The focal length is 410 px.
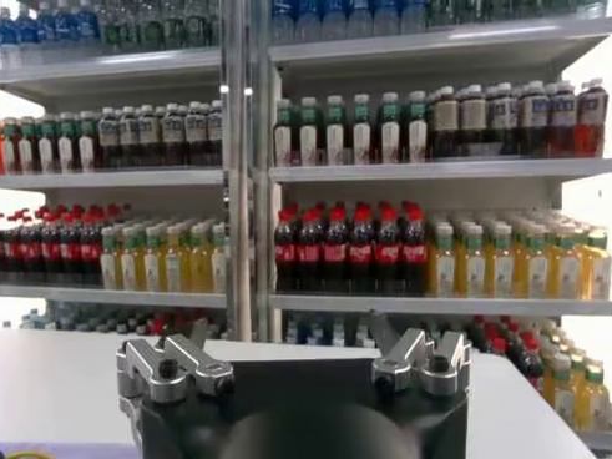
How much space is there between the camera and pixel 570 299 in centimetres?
107.3

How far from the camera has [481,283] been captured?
1.108 m

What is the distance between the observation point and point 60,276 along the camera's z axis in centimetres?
126.3

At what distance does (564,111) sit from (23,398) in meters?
1.259

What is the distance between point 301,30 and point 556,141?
732 mm

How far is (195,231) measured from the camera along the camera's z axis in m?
1.196

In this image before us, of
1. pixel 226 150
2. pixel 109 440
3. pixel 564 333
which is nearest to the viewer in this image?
pixel 109 440

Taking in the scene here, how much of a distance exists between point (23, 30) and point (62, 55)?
0.152m

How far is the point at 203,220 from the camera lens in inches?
54.24

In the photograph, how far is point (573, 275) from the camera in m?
1.075

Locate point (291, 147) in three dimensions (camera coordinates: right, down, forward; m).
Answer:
(-0.045, -0.230, 1.173)

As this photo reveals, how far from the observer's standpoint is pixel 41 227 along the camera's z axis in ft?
4.140

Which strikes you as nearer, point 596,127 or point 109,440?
point 109,440

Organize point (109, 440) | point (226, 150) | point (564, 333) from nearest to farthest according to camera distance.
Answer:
point (109, 440) → point (226, 150) → point (564, 333)

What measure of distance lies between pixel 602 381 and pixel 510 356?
219 millimetres

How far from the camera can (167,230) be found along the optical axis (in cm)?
121.5

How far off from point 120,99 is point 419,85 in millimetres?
1076

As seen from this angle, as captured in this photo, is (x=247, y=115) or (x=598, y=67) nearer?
(x=247, y=115)

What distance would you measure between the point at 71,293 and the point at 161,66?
0.739m

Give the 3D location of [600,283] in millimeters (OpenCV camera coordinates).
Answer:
(730, 135, 1069)

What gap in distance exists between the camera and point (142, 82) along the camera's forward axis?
4.478 ft

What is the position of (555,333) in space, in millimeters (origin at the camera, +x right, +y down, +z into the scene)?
(718, 301, 1233)
